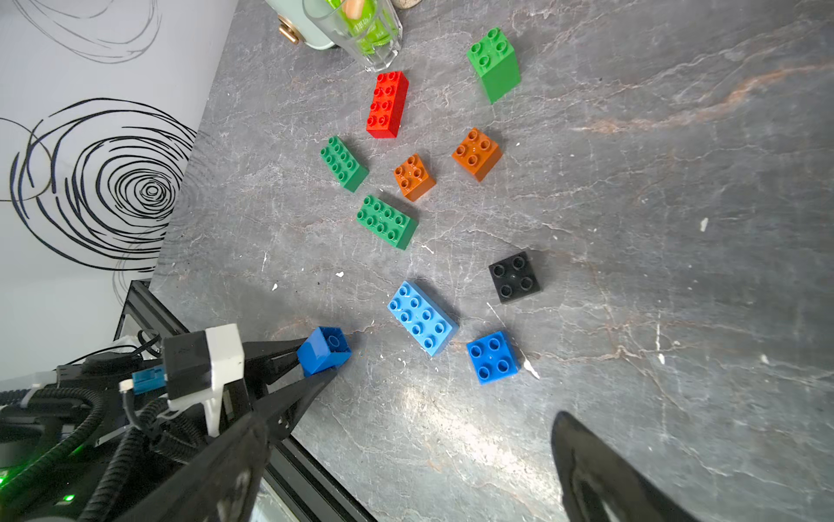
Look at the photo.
What's the approach distance from the fingertips to the black brick? (in cm) Roughly is fine.
roughly 14 cm

Give the horizontal offset in the image from the fingertips to the black brick. (in cm) Roughly is fine.
right 8 cm

